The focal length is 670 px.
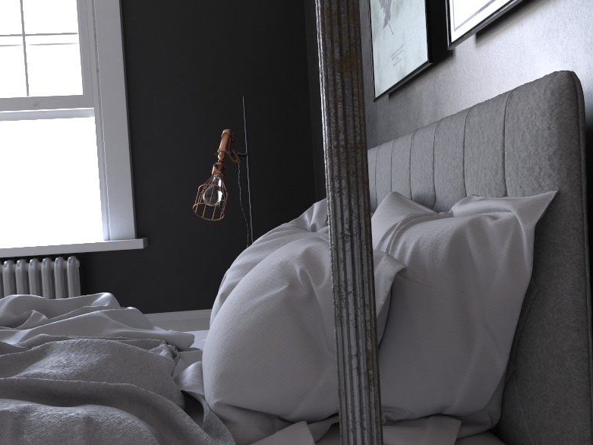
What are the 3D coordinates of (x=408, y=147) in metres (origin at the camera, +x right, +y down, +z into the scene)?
(0.35, -0.23, 2.12)

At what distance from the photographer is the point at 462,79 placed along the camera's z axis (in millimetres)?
2062

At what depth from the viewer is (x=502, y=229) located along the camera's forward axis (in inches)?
51.1

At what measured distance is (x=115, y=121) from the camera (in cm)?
498

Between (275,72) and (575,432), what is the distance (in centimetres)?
437

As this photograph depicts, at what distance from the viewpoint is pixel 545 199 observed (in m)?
1.23

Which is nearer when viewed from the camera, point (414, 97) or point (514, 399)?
point (514, 399)

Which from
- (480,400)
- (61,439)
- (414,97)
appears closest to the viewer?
(61,439)

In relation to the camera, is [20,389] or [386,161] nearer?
[20,389]

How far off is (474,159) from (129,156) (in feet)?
12.6

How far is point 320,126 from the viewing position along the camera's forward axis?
4.86m

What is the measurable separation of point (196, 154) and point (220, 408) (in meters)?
3.96

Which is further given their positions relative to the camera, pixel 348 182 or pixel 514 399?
pixel 514 399

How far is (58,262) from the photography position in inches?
187

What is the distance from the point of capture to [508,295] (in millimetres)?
1291

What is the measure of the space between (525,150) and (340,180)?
905mm

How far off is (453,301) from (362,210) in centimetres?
91

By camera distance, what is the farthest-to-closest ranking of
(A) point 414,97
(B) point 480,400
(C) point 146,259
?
(C) point 146,259
(A) point 414,97
(B) point 480,400

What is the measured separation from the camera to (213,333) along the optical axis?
1.60 metres

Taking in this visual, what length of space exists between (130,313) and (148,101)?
125 inches

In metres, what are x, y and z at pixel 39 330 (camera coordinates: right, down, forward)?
(-0.80, 0.34, 2.08)

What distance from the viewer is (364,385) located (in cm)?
51

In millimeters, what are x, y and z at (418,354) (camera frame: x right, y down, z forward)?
(252, 272, 1384)
